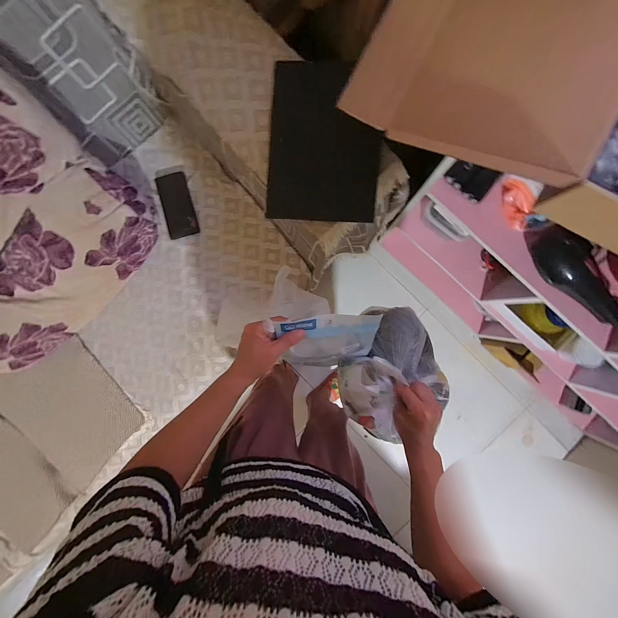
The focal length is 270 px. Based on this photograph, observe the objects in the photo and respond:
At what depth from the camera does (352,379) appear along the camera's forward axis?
1.445ft

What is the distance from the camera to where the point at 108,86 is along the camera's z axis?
68.7cm

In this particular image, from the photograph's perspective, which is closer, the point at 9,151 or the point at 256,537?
the point at 256,537

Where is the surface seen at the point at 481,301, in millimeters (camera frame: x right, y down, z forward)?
(582, -25, 918)

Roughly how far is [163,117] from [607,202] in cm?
99.3

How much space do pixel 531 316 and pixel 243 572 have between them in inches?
39.65

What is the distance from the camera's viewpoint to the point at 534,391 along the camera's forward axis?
1.094 m

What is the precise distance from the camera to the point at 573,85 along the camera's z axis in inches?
14.03

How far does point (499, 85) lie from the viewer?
411mm

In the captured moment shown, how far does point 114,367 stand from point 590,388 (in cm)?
142.9

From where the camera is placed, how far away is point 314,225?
0.633 meters

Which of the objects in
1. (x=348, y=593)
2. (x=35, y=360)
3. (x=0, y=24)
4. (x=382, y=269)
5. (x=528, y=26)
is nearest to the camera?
(x=348, y=593)

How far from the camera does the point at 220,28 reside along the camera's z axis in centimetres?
59.6

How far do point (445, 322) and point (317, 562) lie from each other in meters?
1.087

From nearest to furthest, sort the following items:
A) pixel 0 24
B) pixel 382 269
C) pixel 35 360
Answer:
pixel 0 24
pixel 35 360
pixel 382 269

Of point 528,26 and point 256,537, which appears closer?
point 256,537

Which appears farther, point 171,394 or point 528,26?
point 171,394

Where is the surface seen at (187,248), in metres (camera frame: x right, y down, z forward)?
(-0.359, -0.179, 0.801)

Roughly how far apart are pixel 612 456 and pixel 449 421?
1.815 ft

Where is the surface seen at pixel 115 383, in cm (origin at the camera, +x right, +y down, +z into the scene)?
(-56.8, 21.9, 79.8)

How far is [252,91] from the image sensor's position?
0.606 meters

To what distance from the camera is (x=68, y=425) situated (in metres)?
0.825

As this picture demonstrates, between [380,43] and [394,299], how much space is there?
0.883 meters
